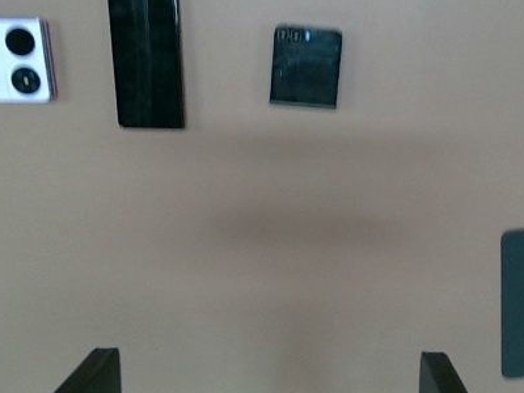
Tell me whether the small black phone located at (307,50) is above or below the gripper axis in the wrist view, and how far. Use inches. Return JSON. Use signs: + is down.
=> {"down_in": -6.0}
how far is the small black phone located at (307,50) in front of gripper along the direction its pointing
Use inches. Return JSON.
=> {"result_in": 14.6}
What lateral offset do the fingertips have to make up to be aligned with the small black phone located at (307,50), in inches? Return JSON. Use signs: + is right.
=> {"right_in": 0.5}
